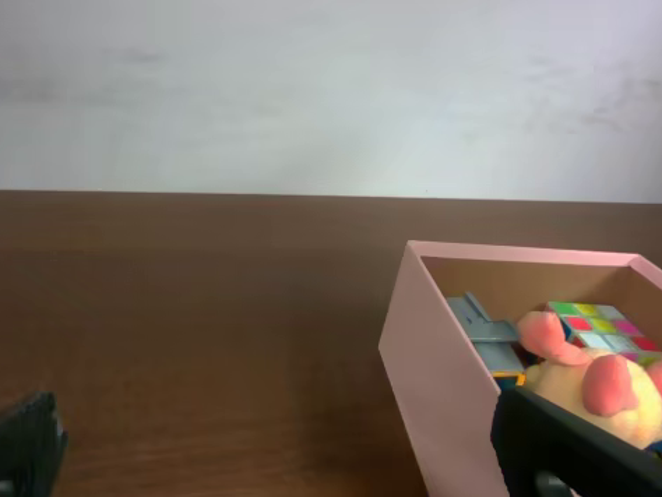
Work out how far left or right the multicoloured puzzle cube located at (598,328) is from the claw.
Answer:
right by 233 millimeters
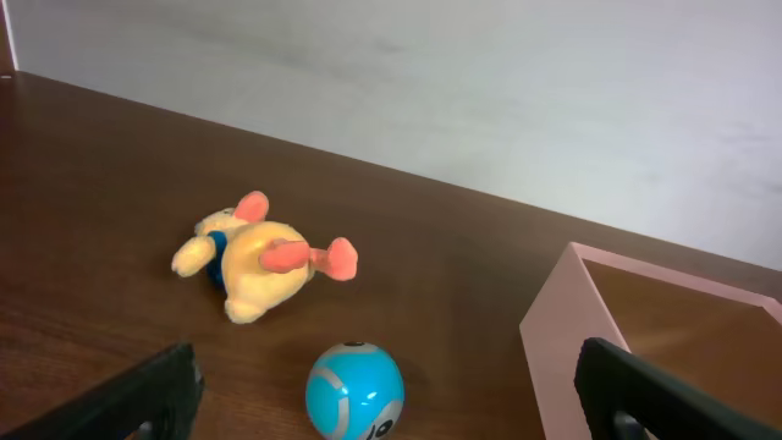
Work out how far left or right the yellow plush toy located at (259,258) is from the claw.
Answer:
left by 86 millimeters
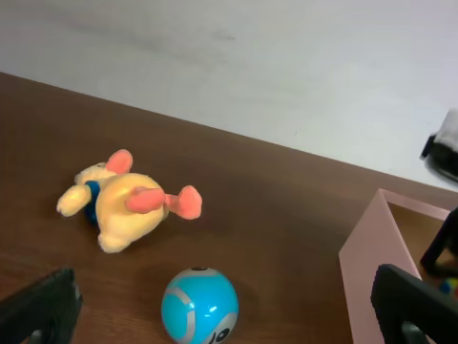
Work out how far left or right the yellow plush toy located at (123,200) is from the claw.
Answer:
left by 95 millimeters
